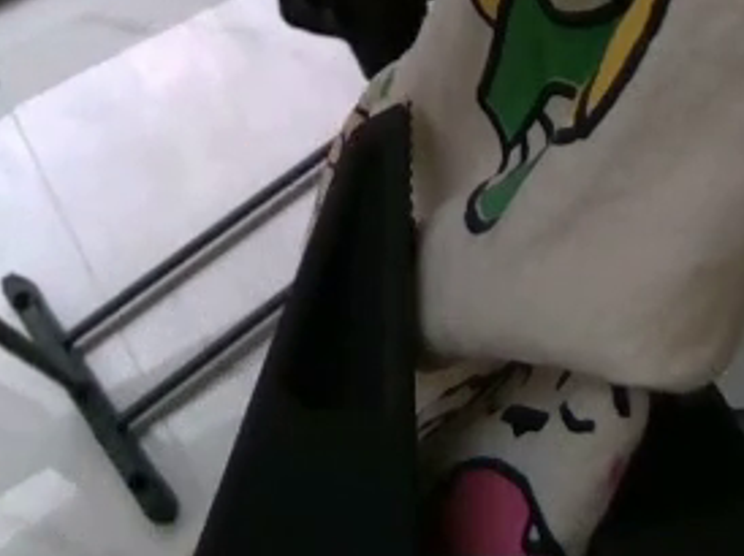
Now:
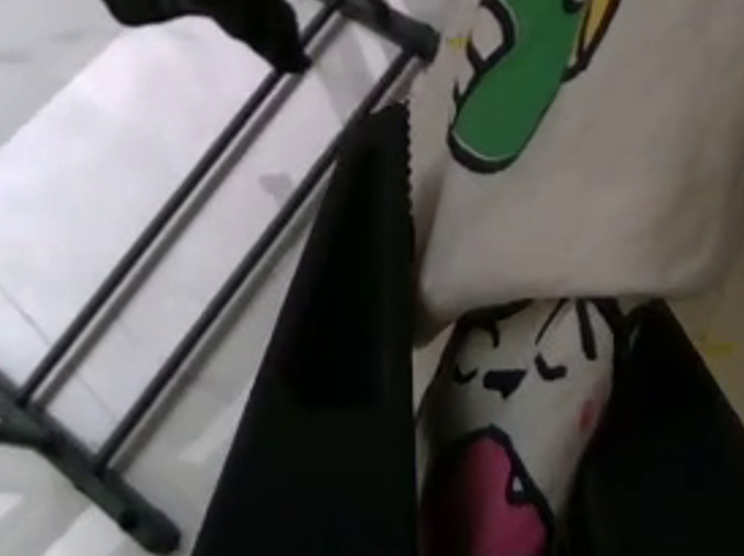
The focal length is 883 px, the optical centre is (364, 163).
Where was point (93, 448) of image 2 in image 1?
[120, 406]
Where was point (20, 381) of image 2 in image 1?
[68, 325]
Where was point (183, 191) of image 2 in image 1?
[263, 193]
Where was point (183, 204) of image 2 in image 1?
[259, 206]
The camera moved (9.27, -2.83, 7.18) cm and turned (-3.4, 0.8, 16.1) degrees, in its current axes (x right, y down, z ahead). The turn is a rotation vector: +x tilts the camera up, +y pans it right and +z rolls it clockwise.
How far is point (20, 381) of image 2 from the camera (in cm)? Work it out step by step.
In image 1: (68, 325)
Lens distortion: small
Without the rotation = (68, 325) rotated by (3.4, -0.8, -16.1) degrees = (107, 349)
Shift in x = 107 - 20 = 87 px
Pixels from centre = 107 - 364 = -257 px
Depth = (focal length · move right - pixels from centre · move ahead) / shift = (883 · 9.27 - (-257) · 7.18) / 87 = (8185.41 - (-1845.26)) / 87 = 10030.67 / 87 = 115.3 cm
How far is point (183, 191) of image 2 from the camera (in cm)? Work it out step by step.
In image 1: (263, 193)
Lens distortion: small
Without the rotation = (263, 193) rotated by (3.4, -0.8, -16.1) degrees = (256, 170)
Shift in x = 256 - 183 = 73 px
Pixels from centre = 256 - 364 = -108 px
Depth = (focal length · move right - pixels from centre · move ahead) / shift = (883 · 9.27 - (-108) · 7.18) / 73 = (8185.41 - (-775.44)) / 73 = 8960.85 / 73 = 122.8 cm
